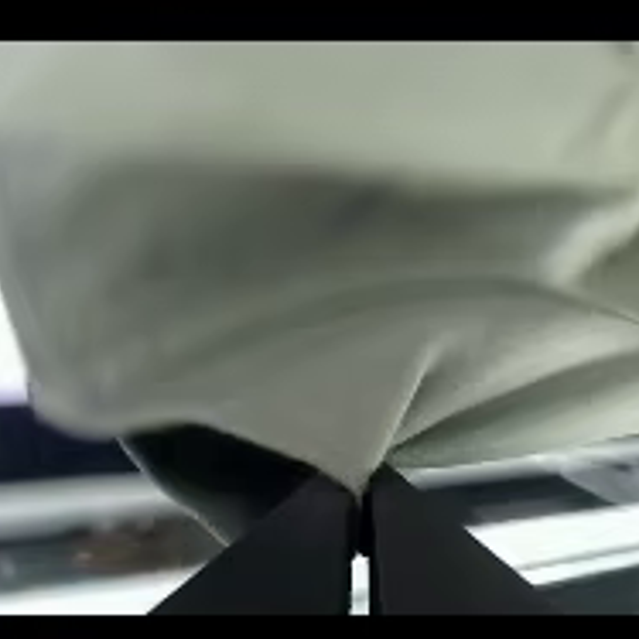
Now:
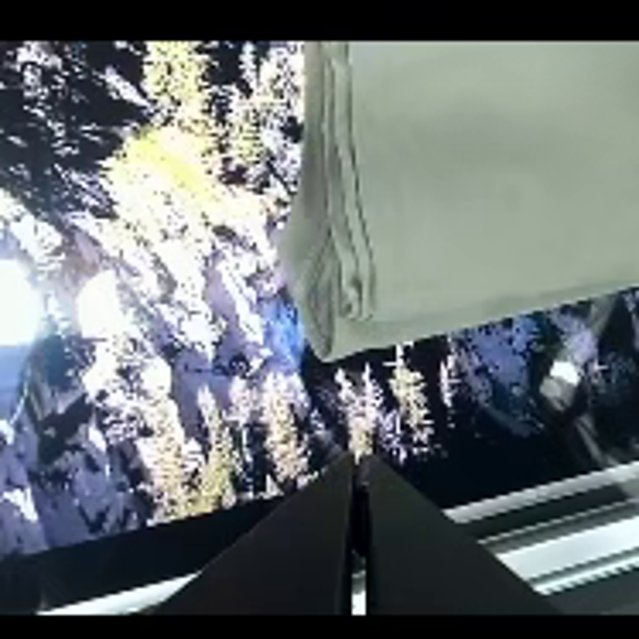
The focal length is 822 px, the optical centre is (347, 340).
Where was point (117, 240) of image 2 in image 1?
out of view
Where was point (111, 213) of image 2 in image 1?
out of view
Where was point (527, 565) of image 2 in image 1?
[604, 540]
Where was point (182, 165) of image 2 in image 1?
out of view
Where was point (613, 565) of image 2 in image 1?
out of view
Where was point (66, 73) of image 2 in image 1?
out of view
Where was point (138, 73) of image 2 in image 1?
out of view
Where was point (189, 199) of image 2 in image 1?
out of view
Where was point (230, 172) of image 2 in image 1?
out of view
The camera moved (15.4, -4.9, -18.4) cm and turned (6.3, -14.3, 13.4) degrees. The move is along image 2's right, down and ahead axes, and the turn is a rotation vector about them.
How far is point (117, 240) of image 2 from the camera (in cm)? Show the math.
In image 1: out of view, so can't triangulate
Depth by eye: about 44.2 cm
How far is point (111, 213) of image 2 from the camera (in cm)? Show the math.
In image 1: out of view, so can't triangulate
Depth by eye: about 43.7 cm
